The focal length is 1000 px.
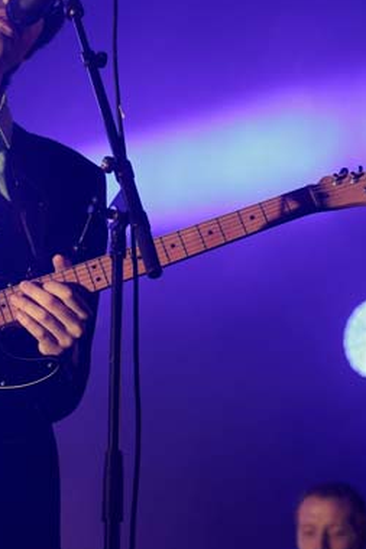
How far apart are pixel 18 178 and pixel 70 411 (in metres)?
0.67

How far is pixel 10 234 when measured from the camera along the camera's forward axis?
269 cm

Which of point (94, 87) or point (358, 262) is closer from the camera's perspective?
point (94, 87)

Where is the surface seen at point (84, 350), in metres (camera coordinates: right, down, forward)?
(-0.26, 0.20, 2.61)

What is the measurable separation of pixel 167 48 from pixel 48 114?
0.45 meters

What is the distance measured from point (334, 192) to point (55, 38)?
4.06 feet

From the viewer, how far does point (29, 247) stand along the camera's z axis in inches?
105

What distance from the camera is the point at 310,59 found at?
3.34 m

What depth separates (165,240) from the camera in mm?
2548

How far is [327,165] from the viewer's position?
10.9 ft

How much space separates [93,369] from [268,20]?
129cm

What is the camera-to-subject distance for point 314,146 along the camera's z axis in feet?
11.0

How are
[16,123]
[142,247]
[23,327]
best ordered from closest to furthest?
1. [142,247]
2. [23,327]
3. [16,123]

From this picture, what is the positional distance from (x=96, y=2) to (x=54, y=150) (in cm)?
65

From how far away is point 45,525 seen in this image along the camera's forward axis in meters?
2.57

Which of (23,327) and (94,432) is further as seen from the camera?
(94,432)

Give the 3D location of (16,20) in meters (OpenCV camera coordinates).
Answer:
(-0.36, -0.54, 2.17)

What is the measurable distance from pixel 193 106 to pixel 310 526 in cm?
141

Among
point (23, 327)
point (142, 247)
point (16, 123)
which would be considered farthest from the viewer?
point (16, 123)

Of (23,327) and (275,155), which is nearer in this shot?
(23,327)

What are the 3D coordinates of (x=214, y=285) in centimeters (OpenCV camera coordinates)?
(11, 4, 337)

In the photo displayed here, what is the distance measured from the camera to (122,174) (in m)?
2.13

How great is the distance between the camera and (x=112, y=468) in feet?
6.61
